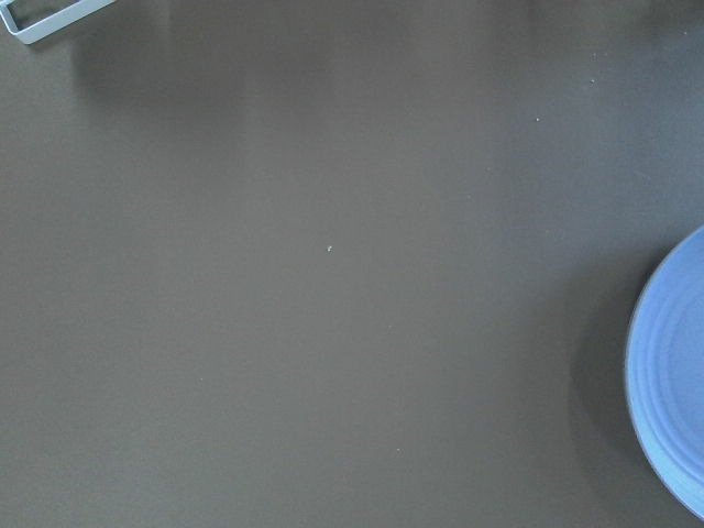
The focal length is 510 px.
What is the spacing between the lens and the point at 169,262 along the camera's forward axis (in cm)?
35.9

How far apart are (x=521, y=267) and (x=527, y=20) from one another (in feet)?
0.590

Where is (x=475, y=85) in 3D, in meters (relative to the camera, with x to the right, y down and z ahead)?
(0.089, -0.130, 0.367)

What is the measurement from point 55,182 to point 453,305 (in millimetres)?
294

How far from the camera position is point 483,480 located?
35.4cm

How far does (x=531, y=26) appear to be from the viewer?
0.369 meters

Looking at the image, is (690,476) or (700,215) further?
(700,215)

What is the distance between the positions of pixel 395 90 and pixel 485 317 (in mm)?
174

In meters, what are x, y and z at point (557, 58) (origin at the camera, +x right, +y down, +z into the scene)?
(0.148, -0.150, 0.369)

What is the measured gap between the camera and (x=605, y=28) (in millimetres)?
370

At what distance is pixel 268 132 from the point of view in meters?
0.364

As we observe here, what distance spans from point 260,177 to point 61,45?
17.3 cm

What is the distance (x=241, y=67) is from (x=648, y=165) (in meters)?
0.300

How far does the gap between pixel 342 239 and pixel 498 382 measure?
0.148 metres

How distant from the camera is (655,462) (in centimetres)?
33.8

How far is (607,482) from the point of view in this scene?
1.166 feet

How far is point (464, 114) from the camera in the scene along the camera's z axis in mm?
366

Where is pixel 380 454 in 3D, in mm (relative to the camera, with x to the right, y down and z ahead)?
(19, 131, 354)

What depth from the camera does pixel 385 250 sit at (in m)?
0.361
